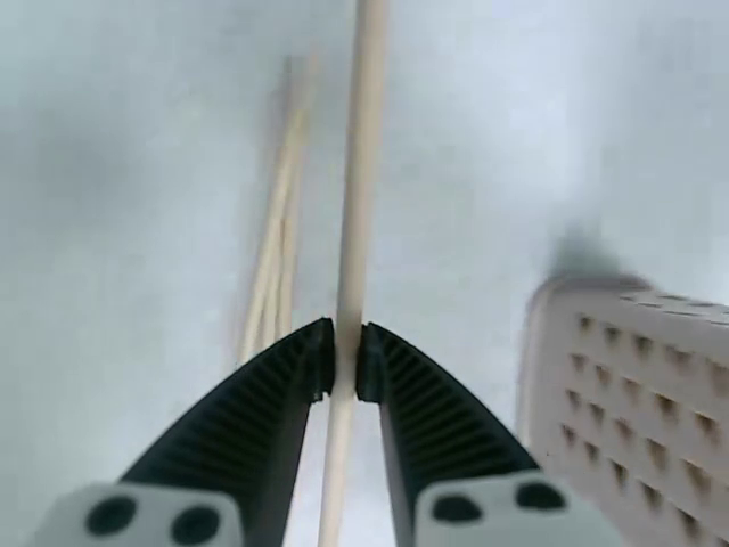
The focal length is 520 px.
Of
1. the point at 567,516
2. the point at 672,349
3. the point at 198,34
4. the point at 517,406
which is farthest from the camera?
the point at 517,406

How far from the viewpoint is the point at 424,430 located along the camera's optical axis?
0.315ft

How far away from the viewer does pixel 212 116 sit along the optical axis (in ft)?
0.68

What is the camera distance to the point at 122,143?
197 mm

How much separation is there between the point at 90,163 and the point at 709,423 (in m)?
0.23

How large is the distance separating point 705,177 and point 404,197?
0.18 m

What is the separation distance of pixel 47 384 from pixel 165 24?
14.5 cm

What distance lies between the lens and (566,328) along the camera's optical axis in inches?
8.88

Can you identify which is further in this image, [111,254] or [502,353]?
[502,353]

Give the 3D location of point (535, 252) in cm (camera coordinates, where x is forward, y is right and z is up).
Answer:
(25.4, 8.7, 0.7)

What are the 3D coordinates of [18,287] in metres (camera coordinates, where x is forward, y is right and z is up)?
(0.192, -0.125, -0.008)

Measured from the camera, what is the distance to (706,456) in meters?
0.15

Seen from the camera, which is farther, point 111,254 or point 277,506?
point 111,254

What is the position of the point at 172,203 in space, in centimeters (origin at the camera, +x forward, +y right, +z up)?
(20.4, -7.3, 2.5)

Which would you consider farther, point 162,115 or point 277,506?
point 162,115

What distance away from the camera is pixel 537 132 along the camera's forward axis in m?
0.25

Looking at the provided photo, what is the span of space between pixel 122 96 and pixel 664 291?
0.923 ft

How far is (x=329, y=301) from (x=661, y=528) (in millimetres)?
143

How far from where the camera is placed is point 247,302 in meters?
0.22

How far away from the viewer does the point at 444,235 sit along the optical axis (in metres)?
0.24

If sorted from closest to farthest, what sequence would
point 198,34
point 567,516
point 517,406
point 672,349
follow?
point 567,516 < point 672,349 < point 198,34 < point 517,406

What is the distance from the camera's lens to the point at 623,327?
0.19 meters
